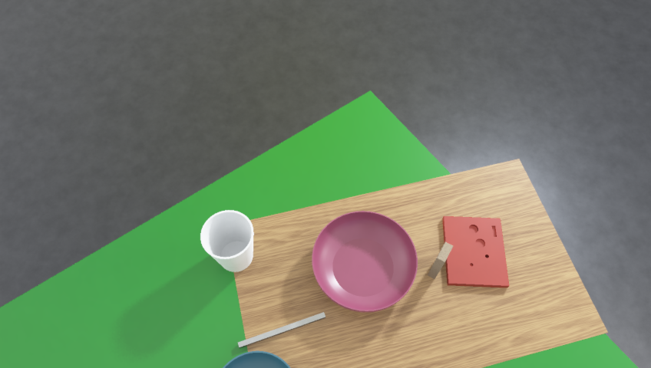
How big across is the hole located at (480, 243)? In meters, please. 0.017
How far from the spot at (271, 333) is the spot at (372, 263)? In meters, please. 0.209
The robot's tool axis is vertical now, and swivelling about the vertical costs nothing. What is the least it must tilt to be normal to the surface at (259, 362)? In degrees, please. 36
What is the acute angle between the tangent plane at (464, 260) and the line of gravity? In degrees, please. 90
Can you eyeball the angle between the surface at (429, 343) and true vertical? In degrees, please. 90
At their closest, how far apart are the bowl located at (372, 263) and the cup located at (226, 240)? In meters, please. 0.100
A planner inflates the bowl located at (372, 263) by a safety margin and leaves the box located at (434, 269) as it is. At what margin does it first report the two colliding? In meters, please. 0.023
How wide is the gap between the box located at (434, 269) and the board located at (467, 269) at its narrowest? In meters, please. 0.005
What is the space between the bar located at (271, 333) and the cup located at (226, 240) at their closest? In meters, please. 0.116
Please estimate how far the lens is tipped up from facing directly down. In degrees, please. 29
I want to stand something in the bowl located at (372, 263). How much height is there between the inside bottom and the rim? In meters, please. 0.040
